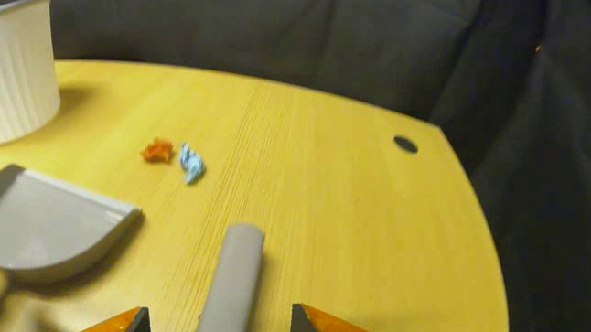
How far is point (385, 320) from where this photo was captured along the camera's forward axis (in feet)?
0.755

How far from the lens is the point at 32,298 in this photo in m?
0.146

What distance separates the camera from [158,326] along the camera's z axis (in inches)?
6.80

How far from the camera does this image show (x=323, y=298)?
0.232m

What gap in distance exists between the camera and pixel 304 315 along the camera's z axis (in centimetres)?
13.2

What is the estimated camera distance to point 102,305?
16.8 cm

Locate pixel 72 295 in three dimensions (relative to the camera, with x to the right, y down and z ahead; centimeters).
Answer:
(-16.8, 11.1, 16.4)

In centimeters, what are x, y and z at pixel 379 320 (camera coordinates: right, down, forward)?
(8.4, 14.6, 22.8)

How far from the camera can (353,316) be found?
22.6cm

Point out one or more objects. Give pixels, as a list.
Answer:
- desk (349, 220)
- small broom (220, 312)

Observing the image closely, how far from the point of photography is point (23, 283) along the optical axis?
0.151 metres
